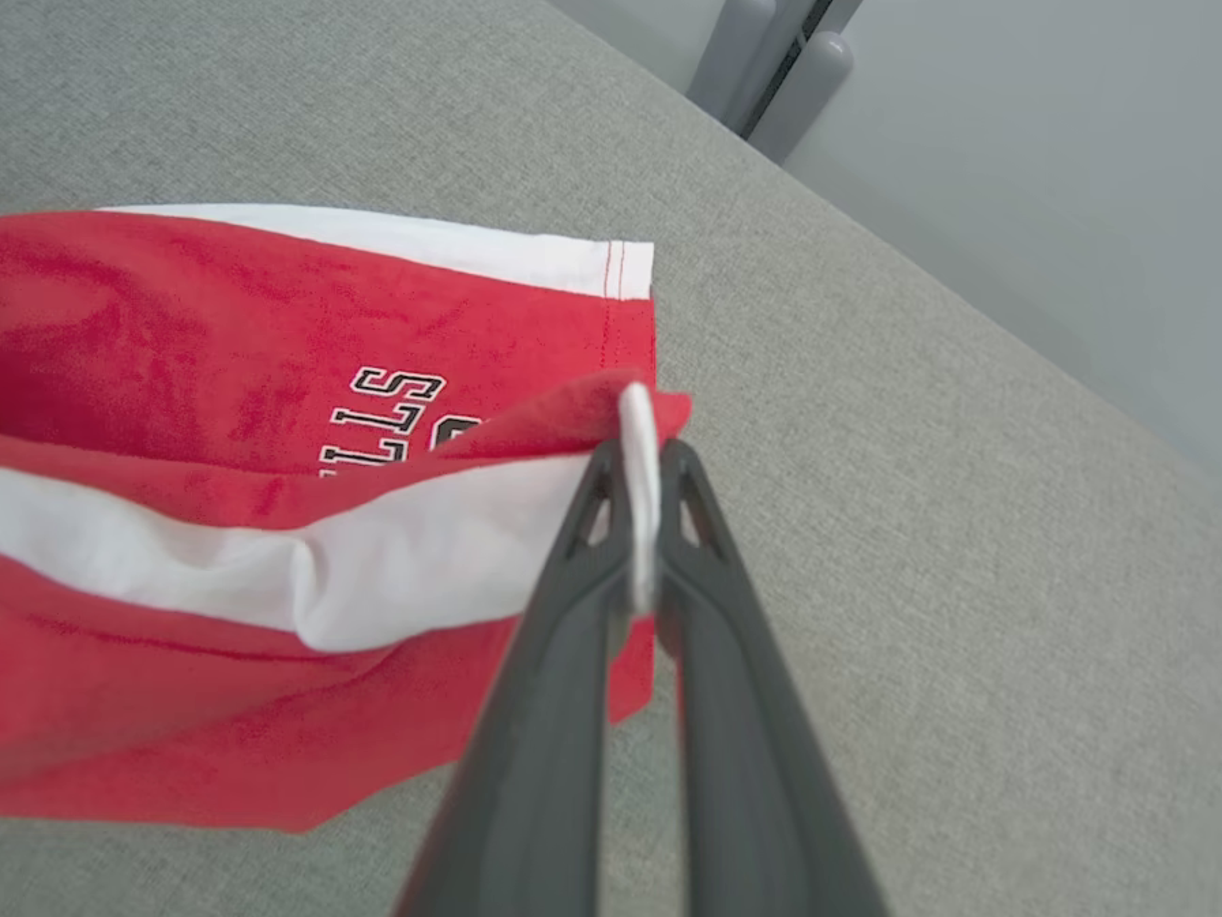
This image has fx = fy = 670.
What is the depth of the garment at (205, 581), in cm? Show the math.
True size: about 18.3 cm
Edges: (196, 824), (220, 205)
Apparent size = sqrt((220 - 196)^2 + (824 - 205)^2) = 619 px
Distance = focal length * true size / apparent size = 670 * 18.3 / 619 = 19.8 cm
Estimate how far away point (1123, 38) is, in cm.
38.6
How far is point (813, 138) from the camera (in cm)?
56.7
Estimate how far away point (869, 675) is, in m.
0.228
